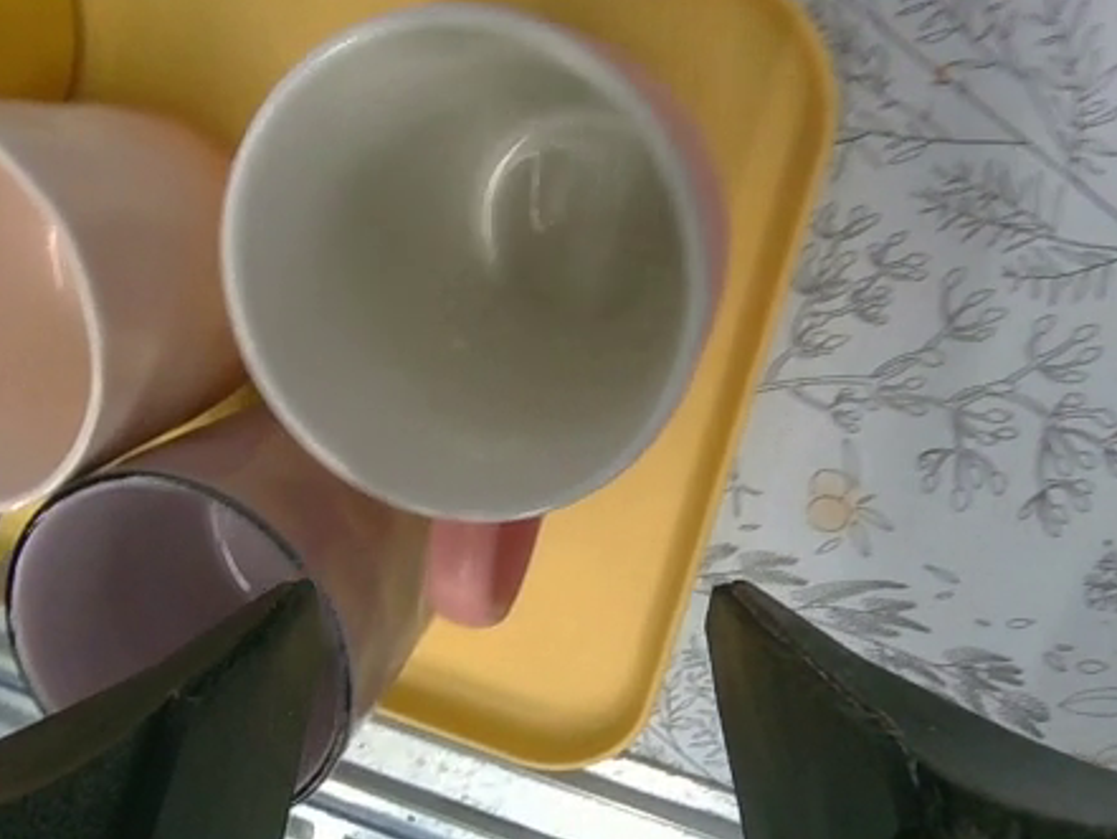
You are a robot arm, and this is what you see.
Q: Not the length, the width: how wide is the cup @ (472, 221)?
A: ~8.1 cm.
